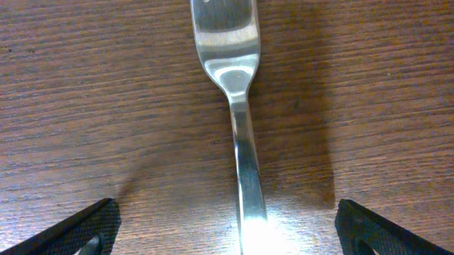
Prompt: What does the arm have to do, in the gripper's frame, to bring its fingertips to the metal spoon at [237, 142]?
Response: right: 0.5 centimetres, up: 2.7 centimetres and forward: 1.0 centimetres

